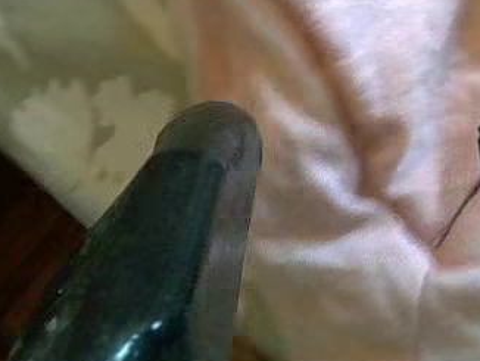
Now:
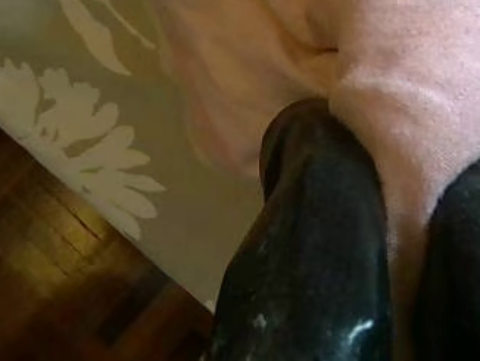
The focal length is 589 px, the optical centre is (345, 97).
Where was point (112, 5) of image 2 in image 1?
out of view
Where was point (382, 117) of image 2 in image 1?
moved
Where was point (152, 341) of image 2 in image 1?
out of view
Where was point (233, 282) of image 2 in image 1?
on the gripper
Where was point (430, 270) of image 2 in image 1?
on the gripper
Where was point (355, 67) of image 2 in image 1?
moved
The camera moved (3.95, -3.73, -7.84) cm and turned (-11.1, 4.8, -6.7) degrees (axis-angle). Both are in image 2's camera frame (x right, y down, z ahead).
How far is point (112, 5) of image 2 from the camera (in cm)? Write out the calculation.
Same point in image 1: out of view, so can't triangulate
Depth ≈ 24.4 cm
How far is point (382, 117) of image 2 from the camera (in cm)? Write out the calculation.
Same point in image 1: it moved, so can't triangulate
Depth ≈ 6.7 cm
